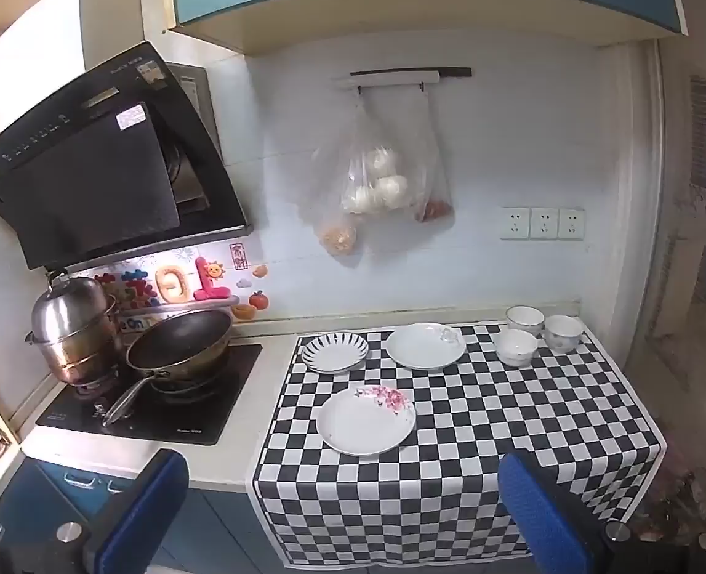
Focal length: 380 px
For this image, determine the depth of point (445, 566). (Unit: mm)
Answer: 869 mm.
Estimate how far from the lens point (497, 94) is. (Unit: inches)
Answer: 34.9 in.
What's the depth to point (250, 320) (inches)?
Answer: 48.9 in.
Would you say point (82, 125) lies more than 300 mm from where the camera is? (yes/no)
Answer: Yes.
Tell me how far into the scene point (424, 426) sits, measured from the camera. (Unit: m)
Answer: 0.808 m.
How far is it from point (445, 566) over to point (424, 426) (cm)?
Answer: 51.7 cm.
